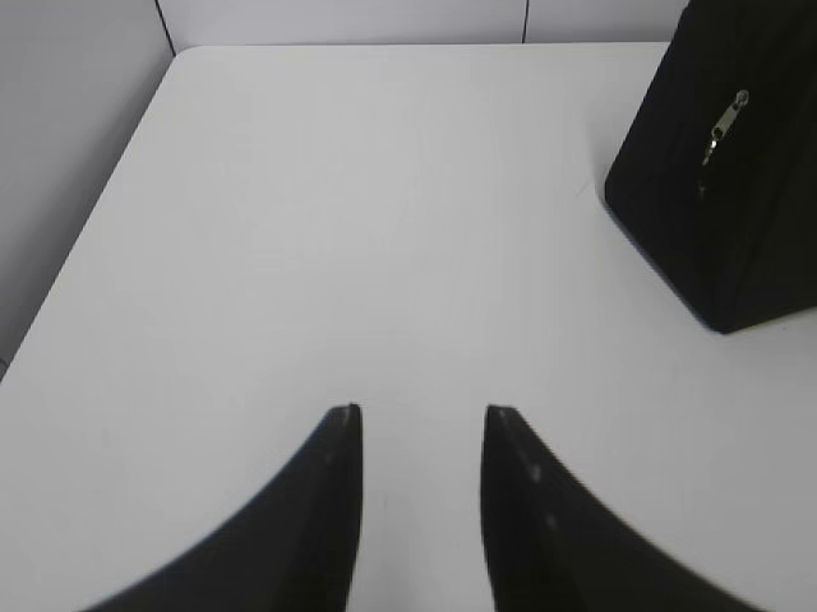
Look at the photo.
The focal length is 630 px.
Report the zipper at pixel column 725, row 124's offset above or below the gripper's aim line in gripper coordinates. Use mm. 29 millimeters up
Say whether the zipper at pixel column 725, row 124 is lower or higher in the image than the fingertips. higher
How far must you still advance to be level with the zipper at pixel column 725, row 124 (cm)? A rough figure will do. around 27 centimeters
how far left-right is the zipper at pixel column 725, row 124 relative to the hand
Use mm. 177 millimeters to the right
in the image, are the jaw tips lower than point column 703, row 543 no
